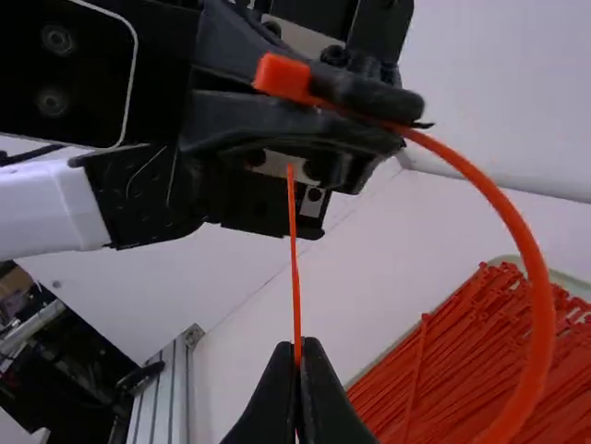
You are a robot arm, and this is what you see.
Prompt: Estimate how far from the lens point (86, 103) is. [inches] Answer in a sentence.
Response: Along the camera's viewing axis, point (86, 103) is 4.4in out.

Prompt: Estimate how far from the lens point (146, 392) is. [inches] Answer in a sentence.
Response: Along the camera's viewing axis, point (146, 392) is 28.2in out.

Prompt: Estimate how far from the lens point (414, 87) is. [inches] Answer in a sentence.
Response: Along the camera's viewing axis, point (414, 87) is 27.2in out.

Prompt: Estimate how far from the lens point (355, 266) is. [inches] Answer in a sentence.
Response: Along the camera's viewing axis, point (355, 266) is 27.3in out.

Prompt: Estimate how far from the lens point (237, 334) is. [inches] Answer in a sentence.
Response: Along the camera's viewing axis, point (237, 334) is 29.6in out.

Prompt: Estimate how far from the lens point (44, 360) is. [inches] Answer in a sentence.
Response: Along the camera's viewing axis, point (44, 360) is 69.1in out.

